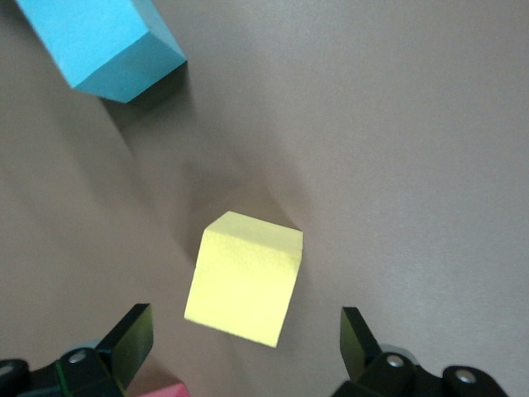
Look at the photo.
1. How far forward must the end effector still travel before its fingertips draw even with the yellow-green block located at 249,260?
0.022 m
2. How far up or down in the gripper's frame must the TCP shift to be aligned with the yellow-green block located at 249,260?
up by 0.027 m
